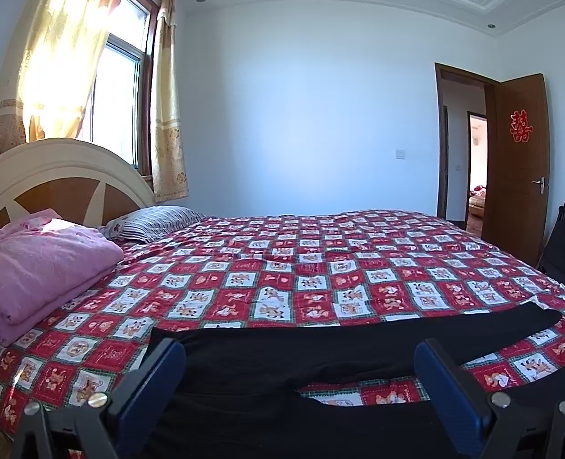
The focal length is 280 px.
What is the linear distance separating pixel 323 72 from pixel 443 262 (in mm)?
2173

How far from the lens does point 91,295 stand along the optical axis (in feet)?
2.05

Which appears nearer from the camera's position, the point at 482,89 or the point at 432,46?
the point at 432,46

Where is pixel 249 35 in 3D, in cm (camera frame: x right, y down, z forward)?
(-34.3, -190.4, 219.7)

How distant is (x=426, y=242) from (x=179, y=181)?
1686 millimetres

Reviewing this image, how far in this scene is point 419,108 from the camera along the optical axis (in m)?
2.27

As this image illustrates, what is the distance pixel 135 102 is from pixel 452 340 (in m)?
2.24

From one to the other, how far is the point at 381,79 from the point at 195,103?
1764 millimetres

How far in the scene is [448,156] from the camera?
3743mm

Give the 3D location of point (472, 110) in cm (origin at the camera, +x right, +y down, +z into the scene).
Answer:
(312.3, -214.3, 353.7)

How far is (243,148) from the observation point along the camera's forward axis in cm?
244.8

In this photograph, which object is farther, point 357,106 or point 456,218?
point 456,218

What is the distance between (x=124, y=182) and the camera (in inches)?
56.39

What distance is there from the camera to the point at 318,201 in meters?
2.52

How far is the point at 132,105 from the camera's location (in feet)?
5.54

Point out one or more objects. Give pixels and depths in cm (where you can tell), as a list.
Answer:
- window (117,103)
- curved headboard (50,165)
- wide bed (351,270): 77.1 cm
- brown door (517,165): 196.2 cm
- striped pillow (157,220): 132.3 cm
- red paper cutting (520,126)

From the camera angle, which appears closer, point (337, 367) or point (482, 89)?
point (337, 367)

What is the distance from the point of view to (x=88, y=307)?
55.1 centimetres
